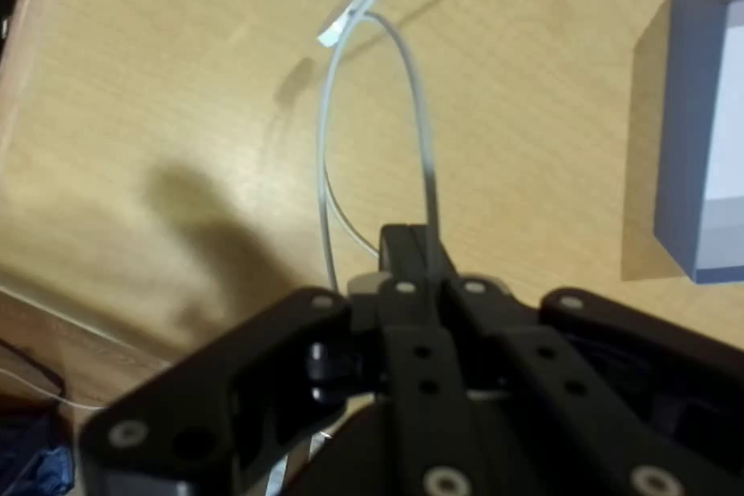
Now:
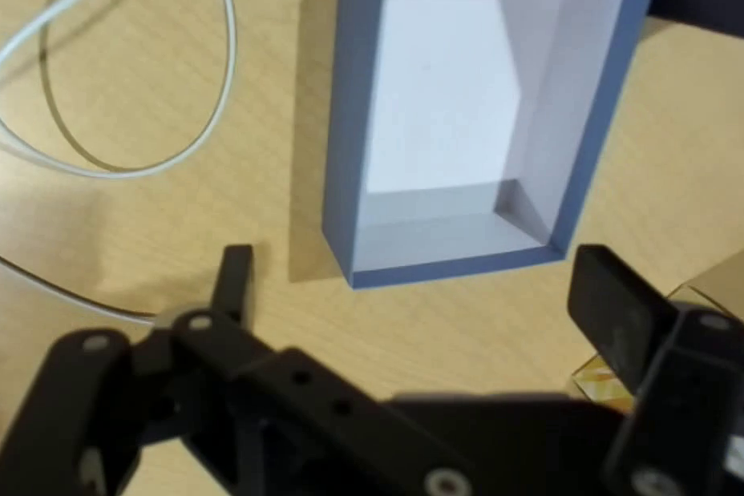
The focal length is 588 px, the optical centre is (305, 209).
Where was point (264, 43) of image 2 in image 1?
[602, 84]
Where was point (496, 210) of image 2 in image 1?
out of view
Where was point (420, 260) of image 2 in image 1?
out of view
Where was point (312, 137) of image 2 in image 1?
[644, 154]
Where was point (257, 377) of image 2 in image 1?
on the gripper
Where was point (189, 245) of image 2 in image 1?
[534, 249]
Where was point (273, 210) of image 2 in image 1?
[607, 218]
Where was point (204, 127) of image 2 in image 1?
[549, 154]
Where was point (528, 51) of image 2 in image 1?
out of view
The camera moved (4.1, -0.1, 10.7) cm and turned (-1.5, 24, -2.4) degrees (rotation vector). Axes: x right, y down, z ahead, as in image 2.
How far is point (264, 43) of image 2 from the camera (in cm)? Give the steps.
Match in image 1: (602, 84)
Lens distortion: small
Without the rotation = (602, 84) rotated by (1.5, -24, 2.4) degrees = (339, 88)
Parallax in x = 339 - 264 = 75 px
Pixels from centre = 339 - 305 = 34 px
Depth = (focal length * move right - pixels from centre * move ahead) / parallax = (588 * 4.1 - 34 * 10.7) / 75 = (2410.8 - 363.8) / 75 = 2047 / 75 = 27.3 cm
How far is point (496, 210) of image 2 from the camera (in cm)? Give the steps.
Match in image 1: out of view, so can't triangulate
Depth by eye ~ 35.8 cm
